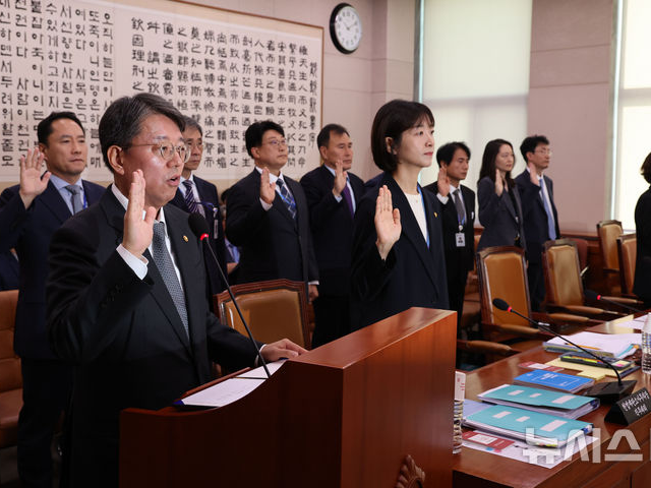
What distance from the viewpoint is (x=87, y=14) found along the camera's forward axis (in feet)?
15.5

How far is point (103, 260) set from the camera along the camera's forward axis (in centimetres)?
142

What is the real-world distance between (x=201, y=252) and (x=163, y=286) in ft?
0.84

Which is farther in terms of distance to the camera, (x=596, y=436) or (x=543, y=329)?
(x=543, y=329)

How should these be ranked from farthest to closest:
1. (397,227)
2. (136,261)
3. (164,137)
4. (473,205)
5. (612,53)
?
(612,53), (473,205), (397,227), (164,137), (136,261)

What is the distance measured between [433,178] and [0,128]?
440 cm

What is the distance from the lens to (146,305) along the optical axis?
4.75 feet

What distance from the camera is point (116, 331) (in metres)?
1.35

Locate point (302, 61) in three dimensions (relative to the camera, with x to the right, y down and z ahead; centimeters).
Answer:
(-21, -165, 620)

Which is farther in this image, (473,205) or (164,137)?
(473,205)

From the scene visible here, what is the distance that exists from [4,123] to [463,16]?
15.1 feet

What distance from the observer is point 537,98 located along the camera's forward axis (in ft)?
20.6

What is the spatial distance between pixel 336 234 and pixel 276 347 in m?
2.61

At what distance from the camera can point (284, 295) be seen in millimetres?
2389

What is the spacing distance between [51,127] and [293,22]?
3.63 metres

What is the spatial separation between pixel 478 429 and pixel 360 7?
5.84m

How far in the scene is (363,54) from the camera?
6.86 metres

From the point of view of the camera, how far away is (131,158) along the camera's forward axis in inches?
59.6

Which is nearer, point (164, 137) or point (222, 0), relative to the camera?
point (164, 137)

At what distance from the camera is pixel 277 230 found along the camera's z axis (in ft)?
11.8

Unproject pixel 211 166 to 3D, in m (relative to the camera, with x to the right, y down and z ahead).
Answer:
(-0.93, -0.63, 5.58)

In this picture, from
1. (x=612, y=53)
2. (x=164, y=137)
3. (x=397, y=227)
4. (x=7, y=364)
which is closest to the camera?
(x=164, y=137)

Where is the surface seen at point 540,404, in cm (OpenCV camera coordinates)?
(55, 41, 175)
